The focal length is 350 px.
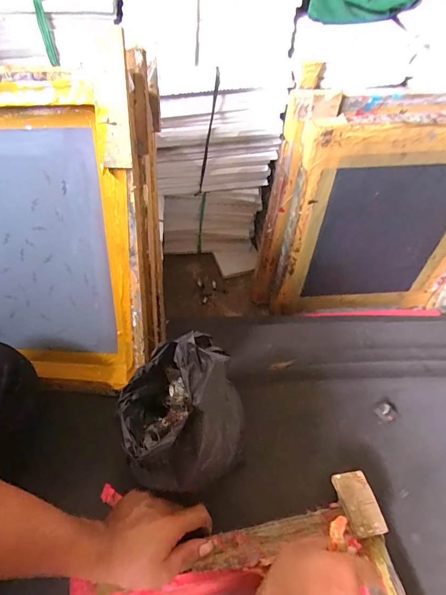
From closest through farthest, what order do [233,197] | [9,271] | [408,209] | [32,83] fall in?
[32,83], [9,271], [408,209], [233,197]

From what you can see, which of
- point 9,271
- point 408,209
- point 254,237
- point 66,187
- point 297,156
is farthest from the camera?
point 254,237

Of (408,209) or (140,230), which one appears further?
(408,209)

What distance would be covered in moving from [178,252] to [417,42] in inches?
24.35

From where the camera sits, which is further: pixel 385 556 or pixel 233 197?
pixel 233 197

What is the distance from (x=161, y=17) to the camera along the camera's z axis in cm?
55.5

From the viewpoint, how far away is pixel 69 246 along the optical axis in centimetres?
46.6

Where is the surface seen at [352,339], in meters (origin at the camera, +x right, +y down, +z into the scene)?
(0.236, 0.074, 0.704)

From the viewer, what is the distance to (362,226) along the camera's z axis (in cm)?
69.0

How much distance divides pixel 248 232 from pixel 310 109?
37.5 centimetres

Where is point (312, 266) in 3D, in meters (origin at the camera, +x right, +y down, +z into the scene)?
(0.177, -0.069, 0.751)

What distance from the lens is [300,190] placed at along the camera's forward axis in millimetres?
613

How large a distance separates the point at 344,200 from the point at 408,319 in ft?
0.964

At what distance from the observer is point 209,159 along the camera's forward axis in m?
0.723

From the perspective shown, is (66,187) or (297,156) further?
(297,156)

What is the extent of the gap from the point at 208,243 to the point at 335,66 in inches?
18.35

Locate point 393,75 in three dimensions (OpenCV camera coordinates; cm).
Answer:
(26.0, -34.9, 56.9)

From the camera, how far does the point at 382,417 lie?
1.896 ft

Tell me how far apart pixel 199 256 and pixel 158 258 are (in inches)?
14.80

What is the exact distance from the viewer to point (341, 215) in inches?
26.16

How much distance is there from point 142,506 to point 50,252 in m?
0.354

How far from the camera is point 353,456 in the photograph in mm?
554

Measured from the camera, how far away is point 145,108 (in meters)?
0.392
